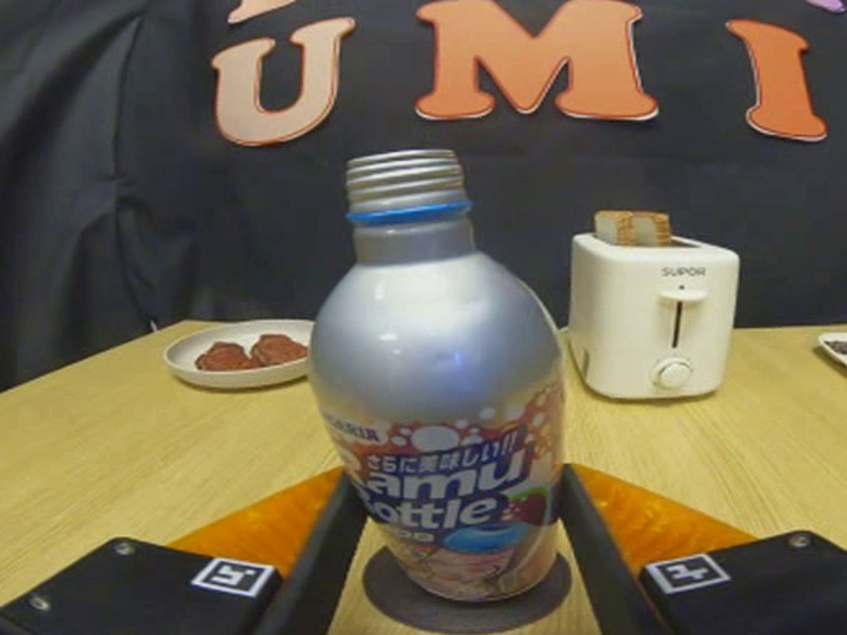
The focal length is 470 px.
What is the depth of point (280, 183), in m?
0.91
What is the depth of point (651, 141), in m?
0.70
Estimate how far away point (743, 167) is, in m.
0.67
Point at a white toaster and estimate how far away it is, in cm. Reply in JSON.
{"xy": [650, 292], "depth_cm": 39.5}
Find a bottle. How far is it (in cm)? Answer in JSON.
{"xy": [438, 360], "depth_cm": 10.0}
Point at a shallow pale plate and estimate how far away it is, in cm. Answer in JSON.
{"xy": [244, 331], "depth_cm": 65.5}
